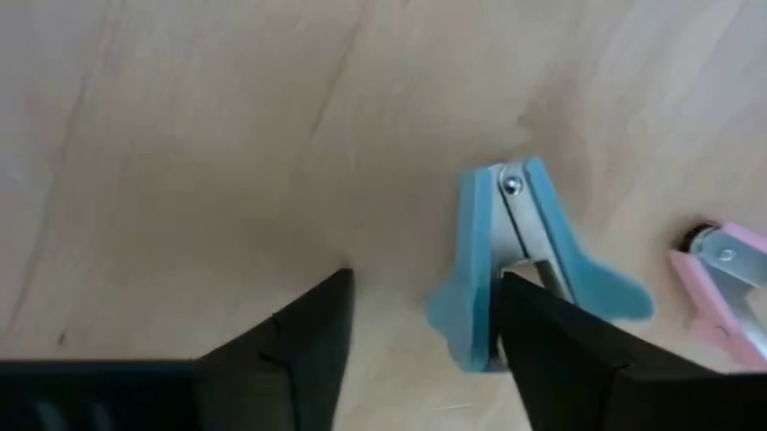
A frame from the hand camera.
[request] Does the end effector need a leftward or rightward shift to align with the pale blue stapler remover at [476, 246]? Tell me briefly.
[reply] Right, that's it.
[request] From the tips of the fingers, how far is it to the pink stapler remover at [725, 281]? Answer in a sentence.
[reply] I'd put it at 10.4 centimetres.
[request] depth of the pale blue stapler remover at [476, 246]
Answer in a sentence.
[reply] It's roughly 9.4 centimetres from the lens.
